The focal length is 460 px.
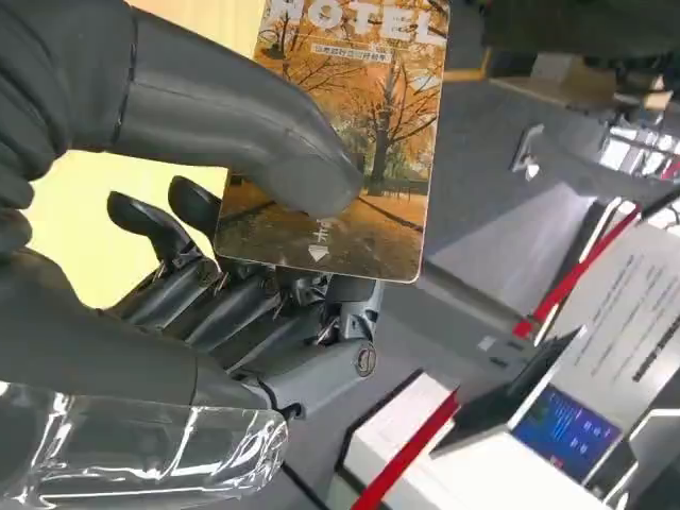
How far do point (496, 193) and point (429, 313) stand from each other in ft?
7.586

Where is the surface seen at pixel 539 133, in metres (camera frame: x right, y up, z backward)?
(1.522, 0.930, -3.492)

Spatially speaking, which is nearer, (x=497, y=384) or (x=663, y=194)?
(x=497, y=384)

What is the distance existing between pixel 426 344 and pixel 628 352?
6.517 meters

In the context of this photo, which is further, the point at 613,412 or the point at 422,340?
the point at 613,412

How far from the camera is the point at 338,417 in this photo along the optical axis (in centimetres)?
295.7

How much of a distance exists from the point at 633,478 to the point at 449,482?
4386mm

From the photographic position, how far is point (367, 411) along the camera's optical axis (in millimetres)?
3285

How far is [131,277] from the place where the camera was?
17.04 inches

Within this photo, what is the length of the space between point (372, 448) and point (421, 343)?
2.151 meters

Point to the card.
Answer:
(347, 138)

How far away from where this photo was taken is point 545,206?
4.740 m

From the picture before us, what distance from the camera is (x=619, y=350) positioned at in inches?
256.11

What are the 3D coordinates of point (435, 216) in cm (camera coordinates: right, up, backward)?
(57.5, 23.4, -277.9)

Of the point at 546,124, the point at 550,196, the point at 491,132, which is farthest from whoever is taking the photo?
the point at 550,196

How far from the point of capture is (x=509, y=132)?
308.0 cm

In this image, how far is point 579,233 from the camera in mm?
6721

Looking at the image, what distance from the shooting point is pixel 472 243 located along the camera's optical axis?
3.506 m
